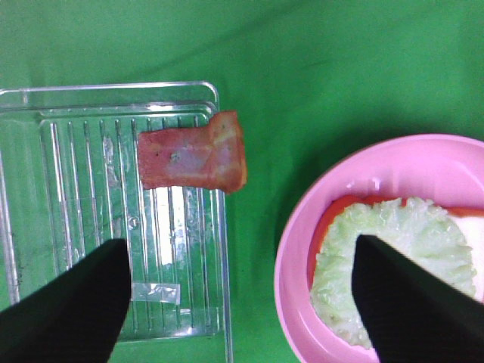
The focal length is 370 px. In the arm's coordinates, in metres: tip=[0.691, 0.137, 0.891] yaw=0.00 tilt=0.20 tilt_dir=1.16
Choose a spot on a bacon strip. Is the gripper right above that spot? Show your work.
Bacon strip: pixel (199, 165)
Where the gripper would land: (225, 193)
Offset right in the picture ≈ -0.014 m
Offset up in the picture ≈ 0.004 m
Picture right, in the arm's axes = (cos(yaw), sin(yaw)) = (cos(0.00), sin(0.00)) = (1.000, 0.000)
Picture up, in the arm's axes = (-sin(yaw), cos(yaw)) = (0.000, 1.000)
Move = offset right × picture right + offset up × picture up = -0.014 × (1.000, 0.000) + 0.004 × (0.000, 1.000) = (-0.014, 0.004) m
Target = tip + move = (0.691, 0.137) + (-0.014, 0.004) = (0.677, 0.141) m
Length of the move = √((-0.014)² + 0.004²) = 0.015 m
Lined up (within 0.02 m)? 0.015 < 0.02, so yes
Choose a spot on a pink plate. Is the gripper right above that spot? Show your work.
Pink plate: pixel (439, 168)
Where the gripper would land: (225, 193)
Offset right in the picture ≈ 0.160 m
Offset up in the picture ≈ 0.004 m
Picture right, in the arm's axes = (cos(yaw), sin(yaw)) = (cos(0.00), sin(0.00)) = (1.000, 0.000)
Picture up, in the arm's axes = (-sin(yaw), cos(yaw)) = (0.000, 1.000)
Move = offset right × picture right + offset up × picture up = 0.160 × (1.000, 0.000) + 0.004 × (0.000, 1.000) = (0.160, 0.004) m
Target = tip + move = (0.691, 0.137) + (0.160, 0.004) = (0.851, 0.141) m
Length of the move = √(0.160² + 0.004²) = 0.160 m
Lined up (within 0.02 m)? 0.160 ≥ 0.02, so no
